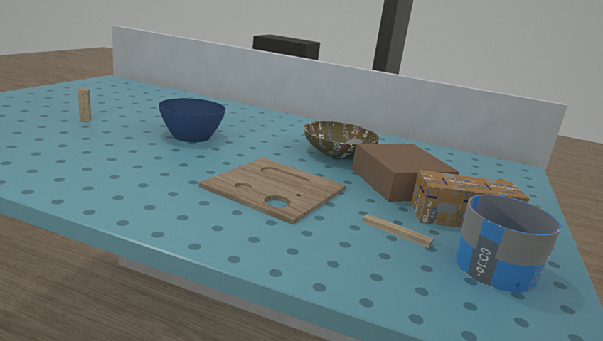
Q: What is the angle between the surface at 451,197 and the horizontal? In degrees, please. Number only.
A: 90
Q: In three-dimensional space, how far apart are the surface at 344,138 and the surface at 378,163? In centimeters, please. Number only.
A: 23
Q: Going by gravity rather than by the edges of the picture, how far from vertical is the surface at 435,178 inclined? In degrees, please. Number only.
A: 90
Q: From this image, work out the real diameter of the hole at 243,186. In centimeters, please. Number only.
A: 3
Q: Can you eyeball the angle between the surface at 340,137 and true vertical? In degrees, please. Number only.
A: 50
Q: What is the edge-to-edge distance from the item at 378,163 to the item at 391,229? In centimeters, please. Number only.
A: 9
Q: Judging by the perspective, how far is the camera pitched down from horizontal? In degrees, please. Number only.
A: 21
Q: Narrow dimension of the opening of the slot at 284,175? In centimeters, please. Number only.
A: 4
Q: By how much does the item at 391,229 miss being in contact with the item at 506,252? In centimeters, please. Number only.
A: 3
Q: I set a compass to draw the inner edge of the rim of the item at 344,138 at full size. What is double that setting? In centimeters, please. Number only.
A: 15
